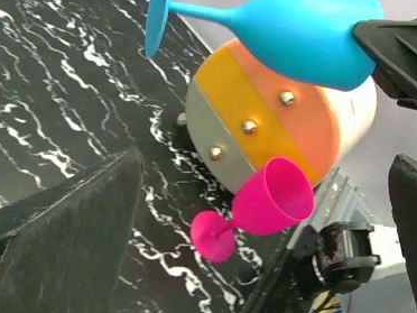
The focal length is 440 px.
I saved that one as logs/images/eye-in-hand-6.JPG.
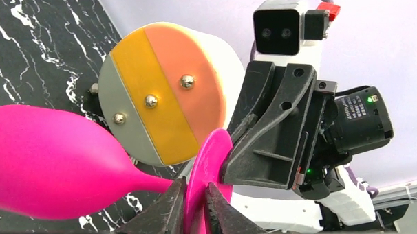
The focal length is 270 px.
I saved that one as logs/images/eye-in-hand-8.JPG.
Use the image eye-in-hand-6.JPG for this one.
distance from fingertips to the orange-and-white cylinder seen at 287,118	42 centimetres
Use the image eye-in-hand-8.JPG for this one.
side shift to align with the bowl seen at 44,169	Left by 9 centimetres
